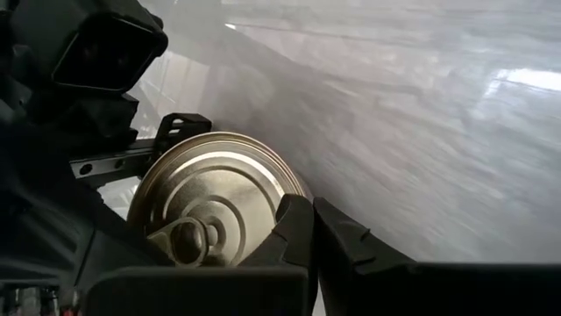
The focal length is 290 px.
Please tell me the depth of the surface at (339, 238) as seen from the camera. In mm, please. Answer: 69
Straight-line distance, the surface at (339, 238) to the surface at (492, 12)? In mm, please. Answer: 99
Depth of the surface at (387, 189) from the viewer? In mm, please. Answer: 121
